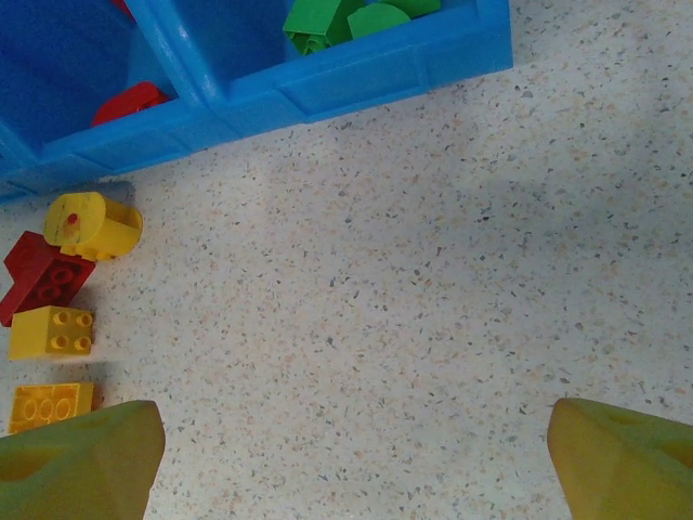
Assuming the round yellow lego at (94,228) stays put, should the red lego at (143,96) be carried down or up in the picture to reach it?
down

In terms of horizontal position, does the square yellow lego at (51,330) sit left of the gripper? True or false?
true

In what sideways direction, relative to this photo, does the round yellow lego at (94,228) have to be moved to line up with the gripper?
right

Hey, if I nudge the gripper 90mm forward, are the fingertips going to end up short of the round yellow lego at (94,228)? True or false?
true

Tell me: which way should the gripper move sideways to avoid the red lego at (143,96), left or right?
right

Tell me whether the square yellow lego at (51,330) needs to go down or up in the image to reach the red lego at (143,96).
up

